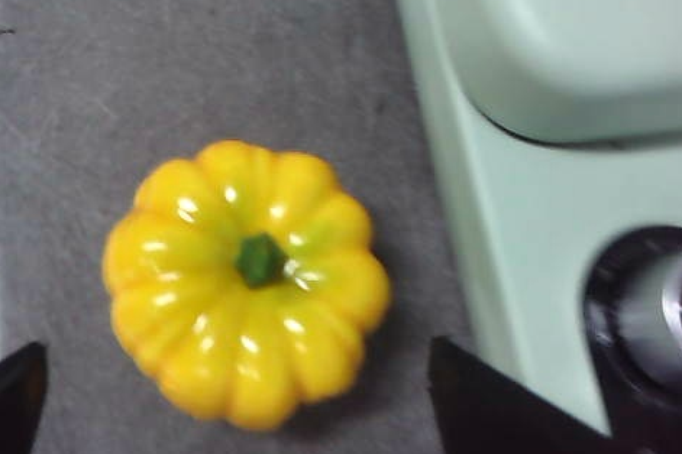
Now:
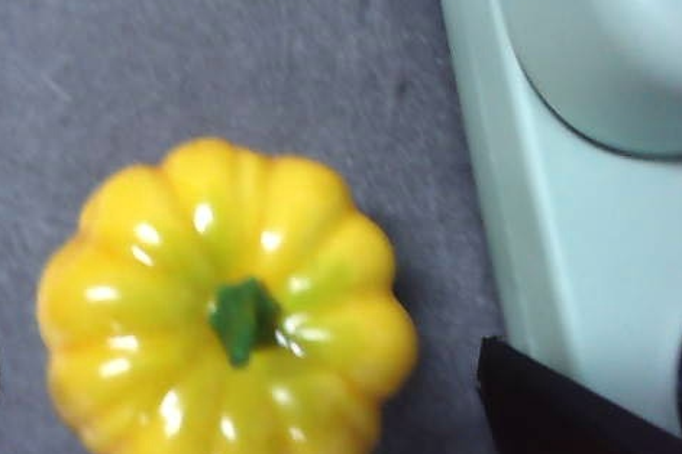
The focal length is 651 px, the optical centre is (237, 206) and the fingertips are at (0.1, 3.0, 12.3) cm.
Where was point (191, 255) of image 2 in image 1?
[220, 218]
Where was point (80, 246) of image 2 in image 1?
[136, 215]
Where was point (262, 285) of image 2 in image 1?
[272, 238]
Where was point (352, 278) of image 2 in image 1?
[338, 235]
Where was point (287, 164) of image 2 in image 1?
[290, 156]
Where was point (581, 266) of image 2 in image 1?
[508, 227]
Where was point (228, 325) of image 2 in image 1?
[248, 265]
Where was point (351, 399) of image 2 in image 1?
[340, 322]
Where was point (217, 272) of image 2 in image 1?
[239, 229]
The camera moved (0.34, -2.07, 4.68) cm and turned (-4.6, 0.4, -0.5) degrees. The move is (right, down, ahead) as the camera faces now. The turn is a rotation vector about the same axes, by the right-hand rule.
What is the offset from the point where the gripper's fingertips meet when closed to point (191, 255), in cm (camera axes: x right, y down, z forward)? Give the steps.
Match in image 1: (220, 218)
Lens distortion: small
Without the rotation = (220, 218) rotated by (4.6, -0.4, 0.5) degrees = (216, 166)
Shift in y = 166 - 255 = -89 px
Pixels from centre = 166 - 206 = -40 px
Depth = (focal length * move down - pixels from centre * move ahead) / shift = (651 * (-2.07) - (-40) * 4.68) / (-89) = (-1347.57 - (-187.2)) / (-89) = -1160.37 / (-89) = 13.0 cm
Right of the camera = (x - centre x) * depth / focal length = (191 - 237) * 13.0 / 651 = -0.9 cm
Down from the camera = (y - centre y) * depth / focal length = (255 - 206) * 13.0 / 651 = 1.0 cm
From the fingertips = (right, down, depth) - fingertips = (-0.9, 1.0, 13.0) - (0.1, 3.0, 12.3) = (-1.0, -2.0, 0.7) cm
Between the fingers? maybe
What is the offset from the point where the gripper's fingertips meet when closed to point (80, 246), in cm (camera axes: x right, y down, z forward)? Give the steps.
Match in image 1: (136, 215)
Lens distortion: small
Without the rotation = (136, 215) rotated by (4.6, -0.4, 0.5) degrees = (131, 162)
Shift in y = 162 - 246 = -84 px
Pixels from centre = 162 - 206 = -44 px
Depth = (focal length * move down - pixels from centre * move ahead) / shift = (651 * (-2.07) - (-44) * 4.68) / (-84) = (-1347.57 - (-205.92)) / (-84) = -1141.65 / (-84) = 13.6 cm
Right of the camera = (x - centre x) * depth / focal length = (80 - 237) * 13.6 / 651 = -3.3 cm
Down from the camera = (y - centre y) * depth / focal length = (246 - 206) * 13.6 / 651 = 0.8 cm
From the fingertips = (right, down, depth) - fingertips = (-3.3, 0.8, 13.6) - (0.1, 3.0, 12.3) = (-3.4, -2.2, 1.3) cm
Between the fingers? no
